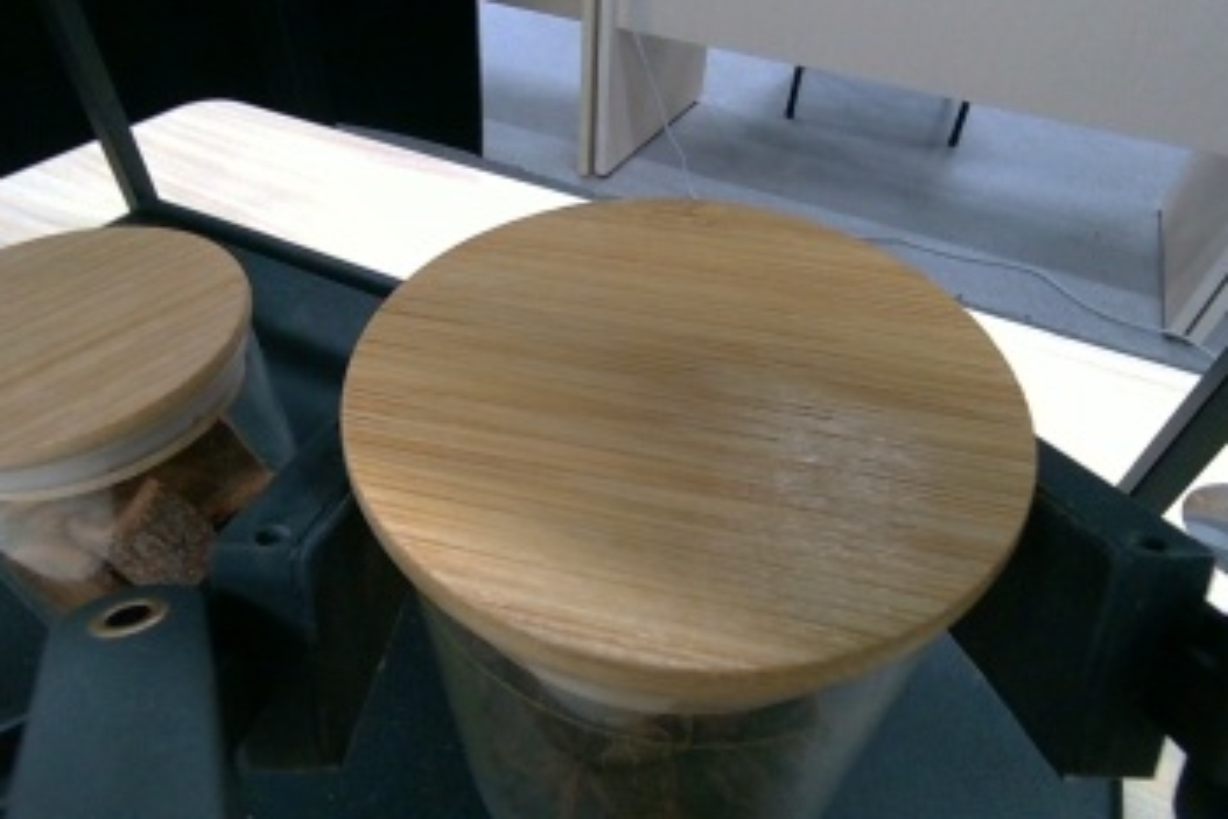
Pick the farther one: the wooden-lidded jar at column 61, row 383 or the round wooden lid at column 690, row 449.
The wooden-lidded jar.
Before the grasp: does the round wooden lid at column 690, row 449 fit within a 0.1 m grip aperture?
Yes.
